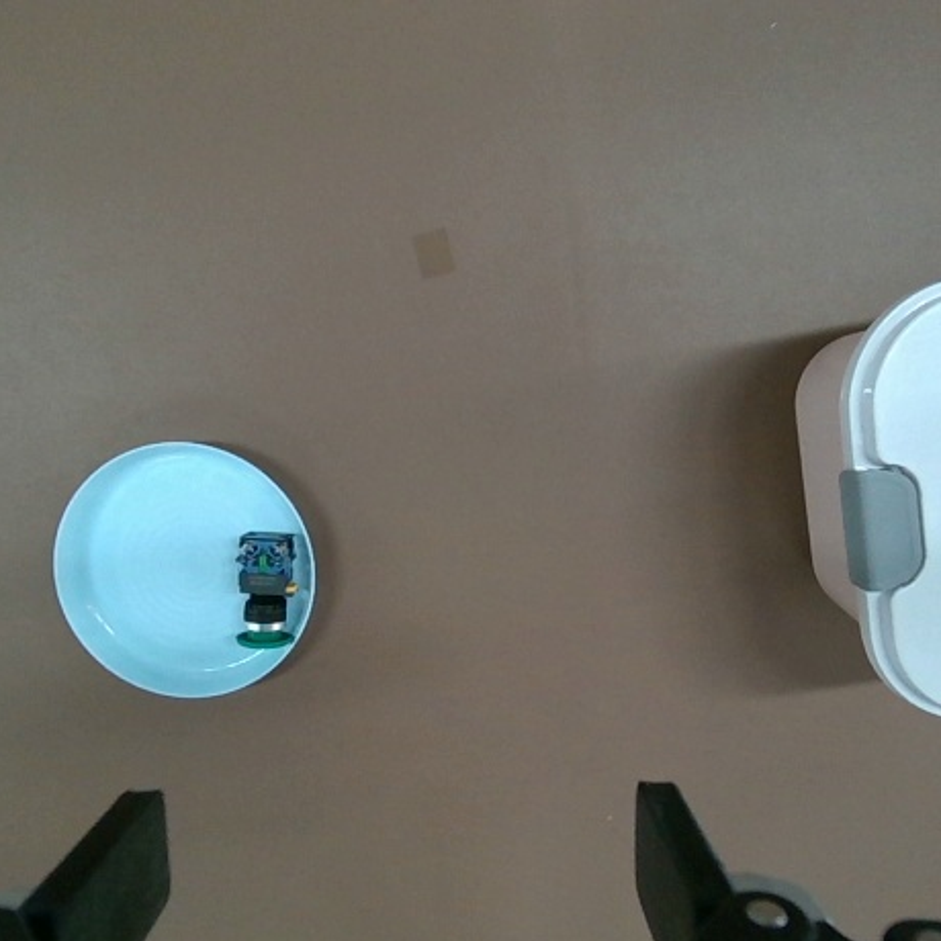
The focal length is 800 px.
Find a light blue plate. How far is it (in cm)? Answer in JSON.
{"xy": [152, 526], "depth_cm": 56.6}
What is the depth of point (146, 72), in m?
0.519
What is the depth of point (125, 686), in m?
0.586
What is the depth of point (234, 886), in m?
0.609
